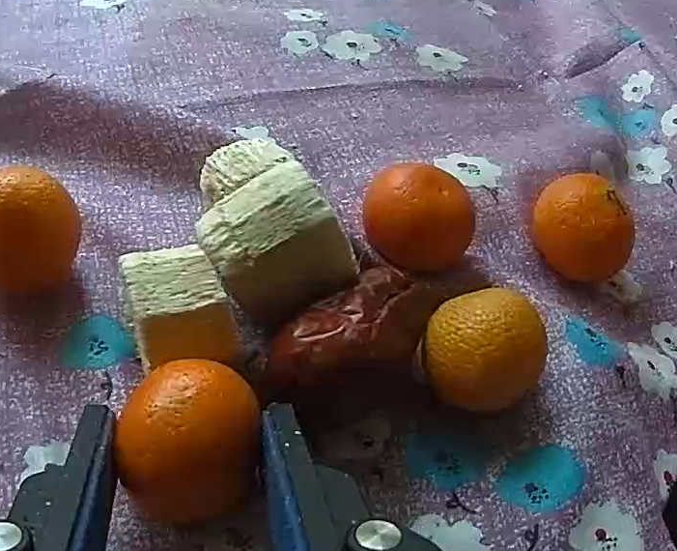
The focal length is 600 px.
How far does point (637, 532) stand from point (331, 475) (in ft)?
0.33

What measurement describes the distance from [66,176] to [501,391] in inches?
5.98

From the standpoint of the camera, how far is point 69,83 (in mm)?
189

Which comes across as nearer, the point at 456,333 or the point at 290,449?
the point at 290,449

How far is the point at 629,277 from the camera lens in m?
0.20

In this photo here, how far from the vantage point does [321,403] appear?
0.458 feet

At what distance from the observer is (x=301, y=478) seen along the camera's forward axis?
3.79 inches

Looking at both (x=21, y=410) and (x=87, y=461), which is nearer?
(x=87, y=461)

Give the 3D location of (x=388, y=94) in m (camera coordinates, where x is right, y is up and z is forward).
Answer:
(0.023, 0.075, 0.242)

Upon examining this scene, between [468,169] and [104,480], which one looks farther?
[468,169]

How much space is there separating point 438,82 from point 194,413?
198 mm

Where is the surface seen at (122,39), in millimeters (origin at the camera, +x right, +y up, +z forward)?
(-95, 110, 245)

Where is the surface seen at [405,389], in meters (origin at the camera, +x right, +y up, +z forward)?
(0.018, -0.029, 0.154)

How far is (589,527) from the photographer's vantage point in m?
0.14

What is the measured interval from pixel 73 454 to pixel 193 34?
0.21 meters

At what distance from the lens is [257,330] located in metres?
0.14

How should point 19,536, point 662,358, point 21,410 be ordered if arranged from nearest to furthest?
point 19,536 → point 21,410 → point 662,358

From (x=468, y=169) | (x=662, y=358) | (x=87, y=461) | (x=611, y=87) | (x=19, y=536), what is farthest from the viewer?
(x=611, y=87)

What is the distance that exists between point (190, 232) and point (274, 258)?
0.169ft

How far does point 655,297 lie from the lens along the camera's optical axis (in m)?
0.20

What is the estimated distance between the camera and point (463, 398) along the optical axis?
14.2 centimetres

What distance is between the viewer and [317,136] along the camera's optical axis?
21.5 cm

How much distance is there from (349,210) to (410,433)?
77 mm
